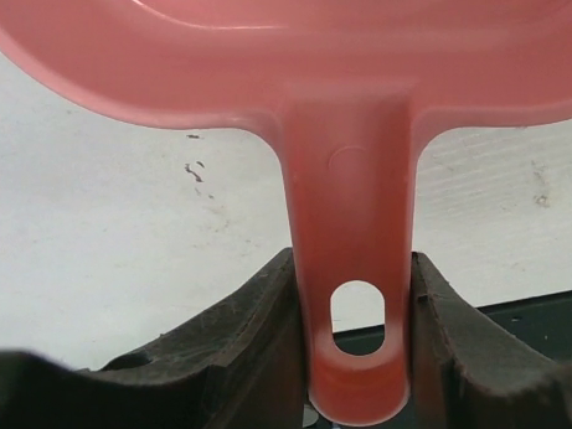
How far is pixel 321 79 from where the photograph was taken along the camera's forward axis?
0.337 ft

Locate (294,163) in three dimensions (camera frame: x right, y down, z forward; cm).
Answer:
(0.2, -1.0, 10.3)

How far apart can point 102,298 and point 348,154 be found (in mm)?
186

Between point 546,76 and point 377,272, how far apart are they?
0.05 metres

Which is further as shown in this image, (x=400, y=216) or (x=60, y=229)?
(x=60, y=229)

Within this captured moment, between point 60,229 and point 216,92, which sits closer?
point 216,92

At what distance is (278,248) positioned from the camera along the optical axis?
219 mm

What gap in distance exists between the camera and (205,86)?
4.29 inches

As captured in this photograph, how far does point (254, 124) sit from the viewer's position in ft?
0.33

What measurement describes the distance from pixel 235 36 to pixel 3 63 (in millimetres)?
92

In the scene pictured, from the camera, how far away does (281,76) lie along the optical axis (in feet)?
0.35

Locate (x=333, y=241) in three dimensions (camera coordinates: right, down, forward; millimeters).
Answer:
(10, 5, 110)

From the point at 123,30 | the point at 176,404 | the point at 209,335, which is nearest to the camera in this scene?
the point at 176,404

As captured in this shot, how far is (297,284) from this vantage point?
0.12m

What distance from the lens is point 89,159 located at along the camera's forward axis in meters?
0.20

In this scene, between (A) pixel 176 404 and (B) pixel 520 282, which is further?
(B) pixel 520 282

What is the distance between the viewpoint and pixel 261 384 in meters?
0.10

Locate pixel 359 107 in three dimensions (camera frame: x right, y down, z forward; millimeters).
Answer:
(14, -20, 98)

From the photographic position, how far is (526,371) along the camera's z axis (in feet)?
0.22

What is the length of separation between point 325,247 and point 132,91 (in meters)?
0.05

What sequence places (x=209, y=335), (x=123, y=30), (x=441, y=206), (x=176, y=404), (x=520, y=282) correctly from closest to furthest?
(x=176, y=404) < (x=209, y=335) < (x=123, y=30) < (x=441, y=206) < (x=520, y=282)

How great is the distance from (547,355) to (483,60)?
7.85 inches

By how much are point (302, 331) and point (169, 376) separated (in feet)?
0.22
